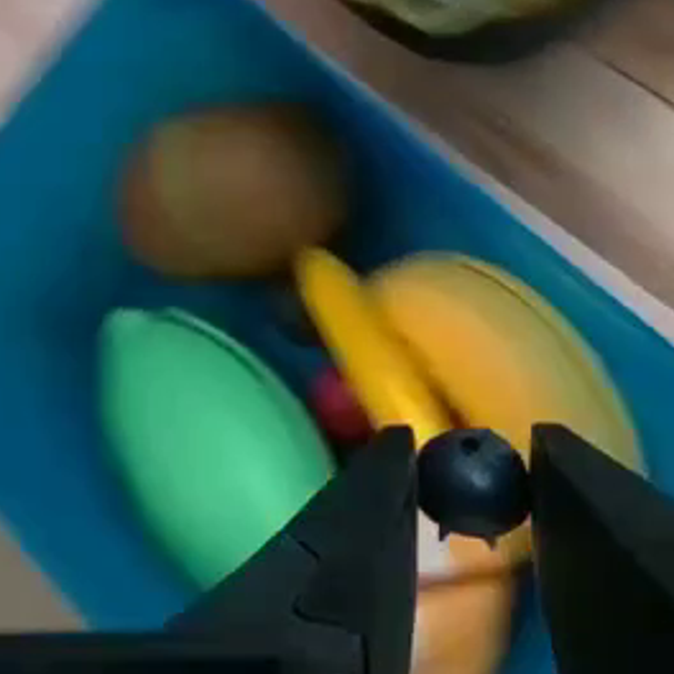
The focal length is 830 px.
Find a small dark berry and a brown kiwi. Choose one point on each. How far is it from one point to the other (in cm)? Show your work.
Small dark berry: at (471, 478), depth: about 9.9 cm
Brown kiwi: at (231, 182), depth: about 20.1 cm
Offset in the image plane: about 7.2 cm
Depth offset = 20.1 - 9.9 = 10.2 cm
Straight-line distance = sqrt(offset in the image plane^2 + depth offset^2) = sqrt(7.2^2 + 10.2^2) = 12.5 cm
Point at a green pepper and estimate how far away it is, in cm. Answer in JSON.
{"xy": [200, 450], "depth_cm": 20.1}
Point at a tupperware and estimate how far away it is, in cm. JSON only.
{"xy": [8, 264], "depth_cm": 22.1}
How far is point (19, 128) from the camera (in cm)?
20.0
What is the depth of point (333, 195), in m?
0.21
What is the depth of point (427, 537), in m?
0.19
